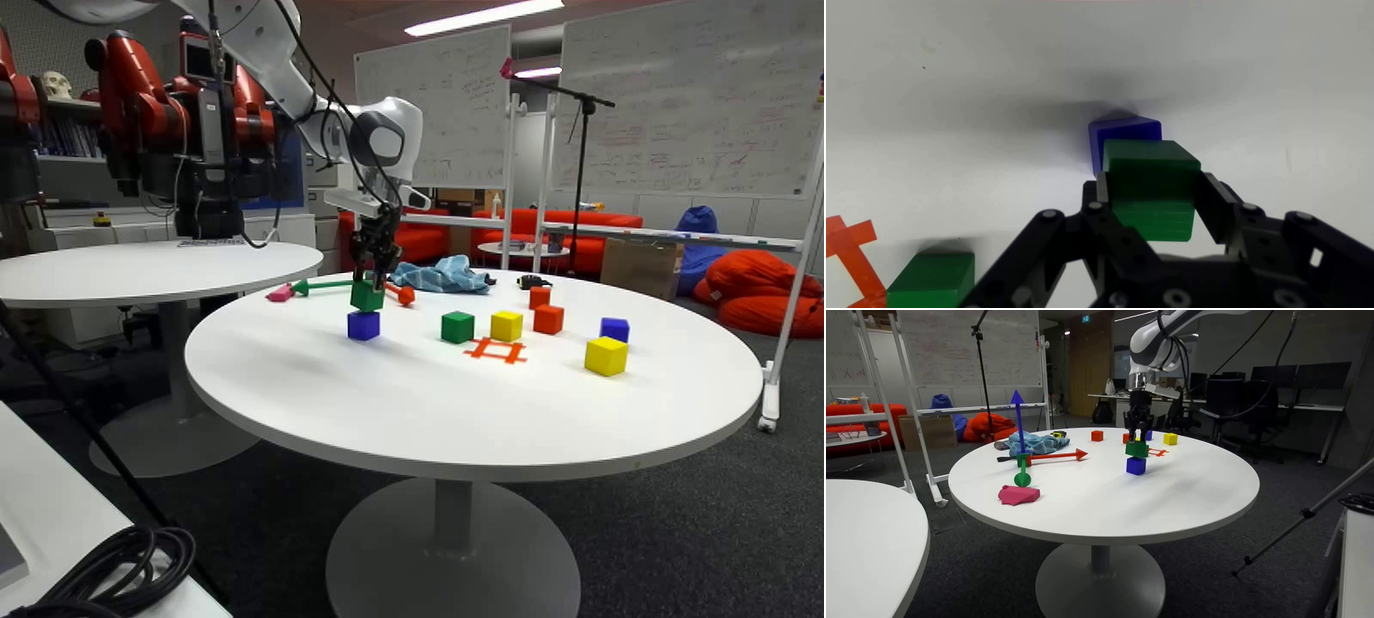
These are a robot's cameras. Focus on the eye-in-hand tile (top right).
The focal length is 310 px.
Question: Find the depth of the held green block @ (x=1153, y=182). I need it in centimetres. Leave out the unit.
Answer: 16.7

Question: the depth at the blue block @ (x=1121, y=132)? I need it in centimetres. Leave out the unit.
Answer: 22.3

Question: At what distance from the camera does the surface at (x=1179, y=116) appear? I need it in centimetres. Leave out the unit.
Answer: 28.0

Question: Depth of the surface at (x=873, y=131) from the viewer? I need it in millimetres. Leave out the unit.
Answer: 244

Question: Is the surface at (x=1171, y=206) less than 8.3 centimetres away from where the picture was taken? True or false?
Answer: False

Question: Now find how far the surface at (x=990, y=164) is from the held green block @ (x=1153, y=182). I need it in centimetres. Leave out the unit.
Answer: 15.5

